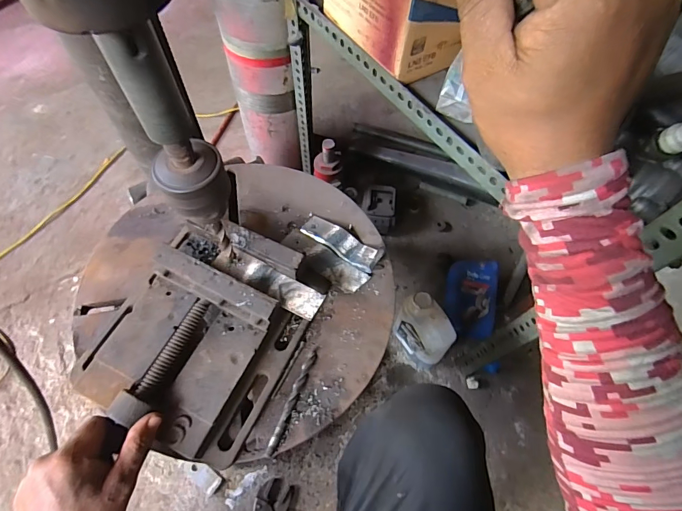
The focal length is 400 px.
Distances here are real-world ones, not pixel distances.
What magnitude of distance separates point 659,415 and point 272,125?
33.68 inches

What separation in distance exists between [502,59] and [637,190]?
323 mm

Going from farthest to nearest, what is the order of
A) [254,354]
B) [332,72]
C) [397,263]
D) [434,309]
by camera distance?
[332,72] > [397,263] > [434,309] > [254,354]

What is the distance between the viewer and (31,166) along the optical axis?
1.070 m

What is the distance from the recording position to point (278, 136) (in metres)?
0.927

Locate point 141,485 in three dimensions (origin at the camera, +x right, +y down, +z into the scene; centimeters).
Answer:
(-38.0, 43.7, 75.3)

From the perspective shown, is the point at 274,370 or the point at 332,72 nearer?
the point at 274,370

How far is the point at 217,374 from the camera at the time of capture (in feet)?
1.362

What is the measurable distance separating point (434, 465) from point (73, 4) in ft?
1.372

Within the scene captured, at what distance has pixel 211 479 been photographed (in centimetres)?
75.7

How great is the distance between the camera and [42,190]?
3.422 ft

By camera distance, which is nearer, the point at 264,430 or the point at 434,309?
the point at 264,430

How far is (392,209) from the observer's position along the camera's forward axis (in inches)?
38.95

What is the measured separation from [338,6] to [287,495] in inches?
32.64

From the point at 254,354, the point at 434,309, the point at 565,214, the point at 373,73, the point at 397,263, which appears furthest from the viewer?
the point at 397,263

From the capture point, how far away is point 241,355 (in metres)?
0.424

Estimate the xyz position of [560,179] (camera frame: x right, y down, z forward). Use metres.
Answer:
(0.104, -0.036, 0.187)

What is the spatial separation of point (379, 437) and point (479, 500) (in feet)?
0.364

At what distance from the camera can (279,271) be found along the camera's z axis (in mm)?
458

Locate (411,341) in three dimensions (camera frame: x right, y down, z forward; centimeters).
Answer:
(14.1, 17.4, 79.7)

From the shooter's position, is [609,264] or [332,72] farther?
[332,72]

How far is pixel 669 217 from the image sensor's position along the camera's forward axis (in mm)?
326
